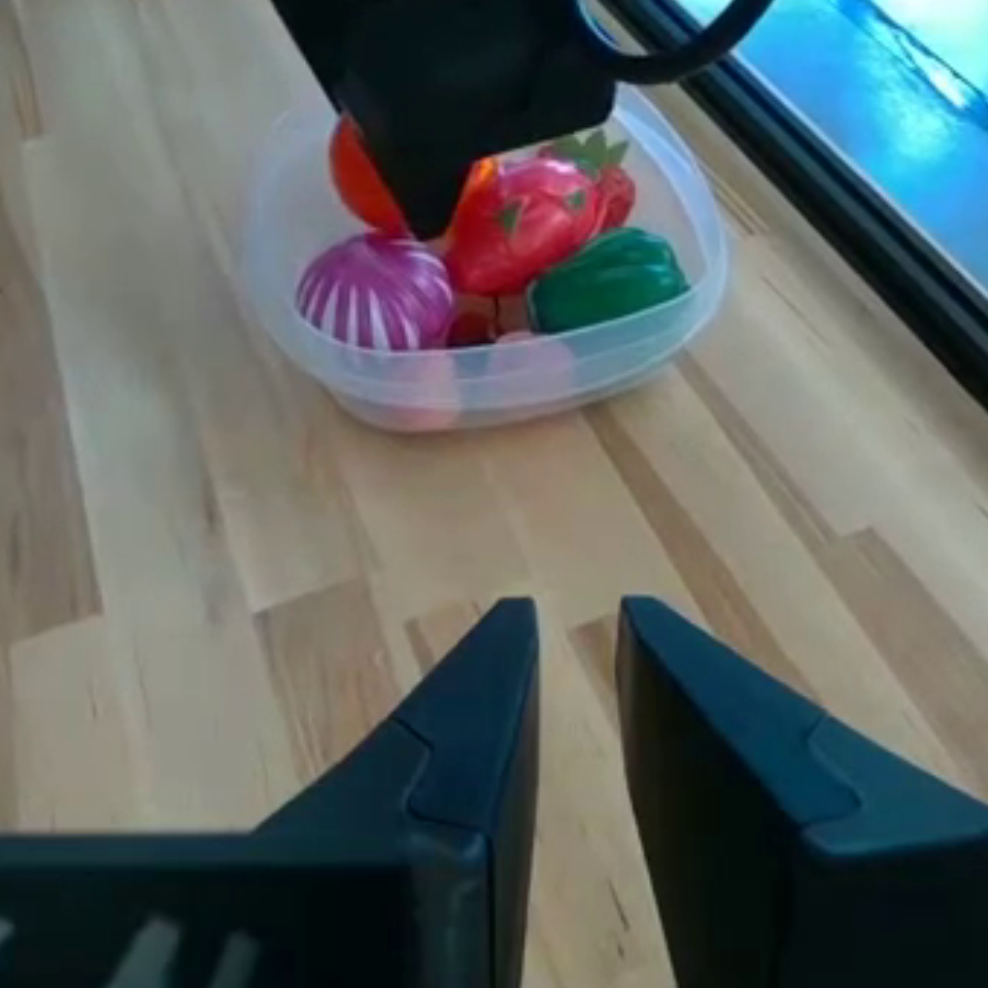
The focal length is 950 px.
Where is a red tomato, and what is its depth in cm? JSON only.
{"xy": [523, 225], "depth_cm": 35.1}
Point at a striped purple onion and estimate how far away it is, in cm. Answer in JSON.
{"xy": [374, 284], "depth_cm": 34.0}
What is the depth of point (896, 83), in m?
2.115
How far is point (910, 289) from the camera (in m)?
0.376
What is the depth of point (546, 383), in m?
0.316
